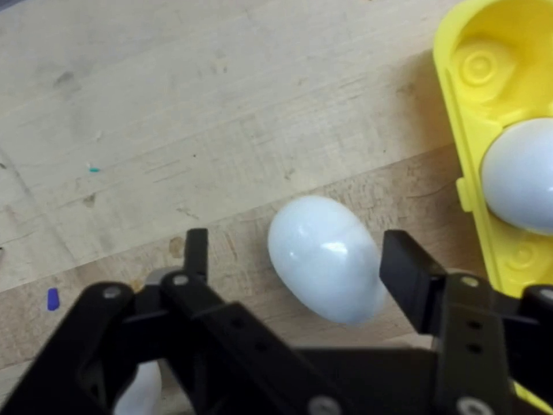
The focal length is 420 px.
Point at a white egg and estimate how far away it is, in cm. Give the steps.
Pixel: (323, 249)
Endpoints: (287, 205), (370, 316)
Size in pixels = √((370 - 287)² + (316 - 205)²) = 139 px
Actual size ≈ 6.1 cm
Depth = focal length × actual size / size in pixels = 420 × 6.1 / 139 = 18.4 cm
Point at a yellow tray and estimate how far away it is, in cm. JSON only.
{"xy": [510, 42], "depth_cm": 18.3}
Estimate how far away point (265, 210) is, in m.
0.22
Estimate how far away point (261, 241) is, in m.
0.22
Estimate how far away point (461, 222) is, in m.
0.21
